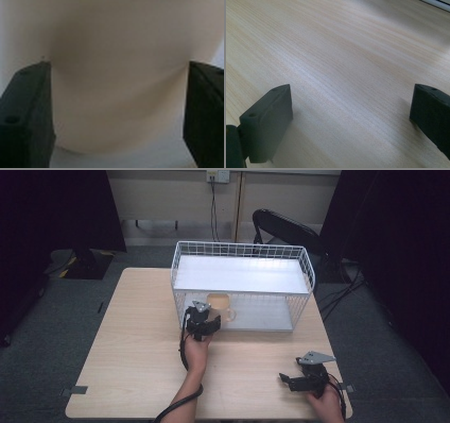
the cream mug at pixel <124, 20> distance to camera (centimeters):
8
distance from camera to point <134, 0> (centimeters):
8
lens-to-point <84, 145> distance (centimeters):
15
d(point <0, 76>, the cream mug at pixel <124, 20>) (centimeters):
10
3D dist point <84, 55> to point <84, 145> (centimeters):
6
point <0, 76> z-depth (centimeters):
17
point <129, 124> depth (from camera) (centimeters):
13
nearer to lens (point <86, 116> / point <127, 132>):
point <86, 116>
